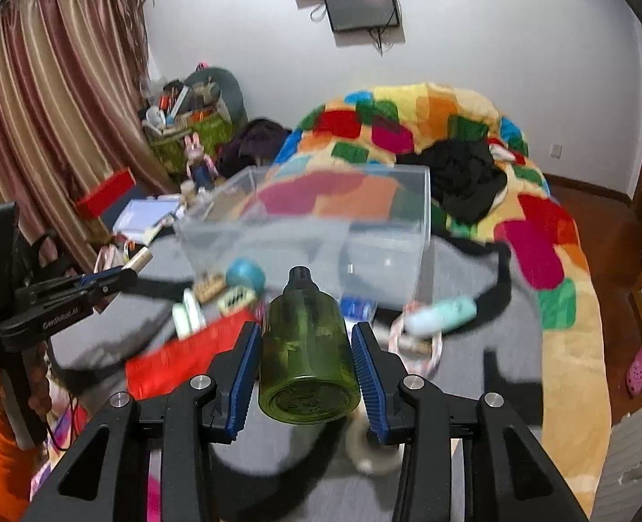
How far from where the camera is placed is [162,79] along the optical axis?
60.30 inches

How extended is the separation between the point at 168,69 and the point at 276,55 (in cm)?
97.1

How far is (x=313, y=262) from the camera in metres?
0.241

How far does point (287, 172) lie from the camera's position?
1.208ft

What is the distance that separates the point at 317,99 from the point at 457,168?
133.7cm

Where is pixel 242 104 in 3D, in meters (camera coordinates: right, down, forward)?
(-0.533, -1.092, 1.651)

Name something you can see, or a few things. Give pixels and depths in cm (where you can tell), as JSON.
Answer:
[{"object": "clear plastic box", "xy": [318, 229]}, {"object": "green translucent bottle", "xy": [307, 359], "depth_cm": 10.0}, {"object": "mint tube", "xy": [443, 314], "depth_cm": 20.9}, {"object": "colourful quilt", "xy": [443, 122], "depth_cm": 72.8}, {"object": "red packet", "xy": [189, 359], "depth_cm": 19.0}, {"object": "blue round jar", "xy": [245, 274], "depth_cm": 26.1}]

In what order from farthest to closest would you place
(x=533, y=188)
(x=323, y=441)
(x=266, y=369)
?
(x=533, y=188) > (x=323, y=441) > (x=266, y=369)

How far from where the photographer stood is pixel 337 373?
99mm

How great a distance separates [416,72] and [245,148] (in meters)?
1.154

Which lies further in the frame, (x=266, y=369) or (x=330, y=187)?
(x=330, y=187)

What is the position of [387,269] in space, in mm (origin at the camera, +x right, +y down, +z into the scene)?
(54, 6, 218)

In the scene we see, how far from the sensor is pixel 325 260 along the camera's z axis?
23.5cm

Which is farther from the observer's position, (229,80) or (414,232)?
(229,80)

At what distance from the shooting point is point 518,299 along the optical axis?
21.8 cm

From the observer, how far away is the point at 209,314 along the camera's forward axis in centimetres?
26.4

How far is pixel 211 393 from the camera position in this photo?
0.070m

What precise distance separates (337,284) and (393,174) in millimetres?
163
